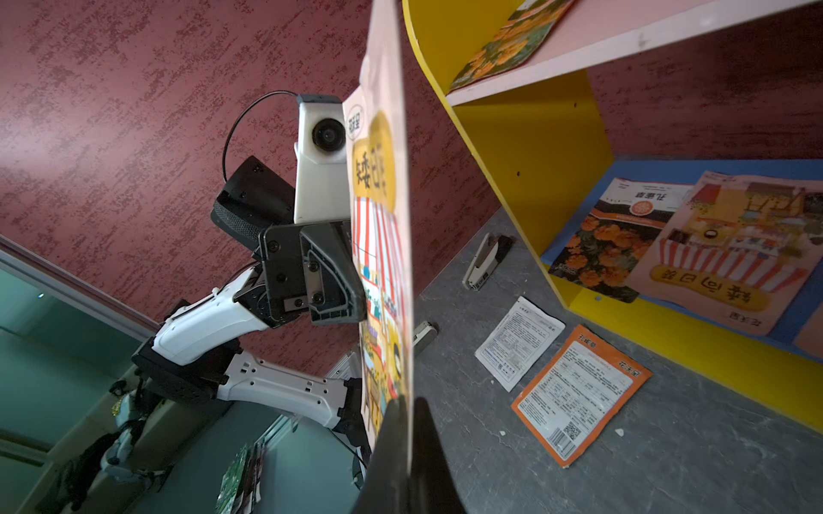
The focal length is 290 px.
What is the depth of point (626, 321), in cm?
43.7
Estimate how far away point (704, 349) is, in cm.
36.3
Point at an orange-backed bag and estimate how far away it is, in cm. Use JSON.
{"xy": [590, 379], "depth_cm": 42.5}
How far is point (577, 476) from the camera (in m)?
0.37
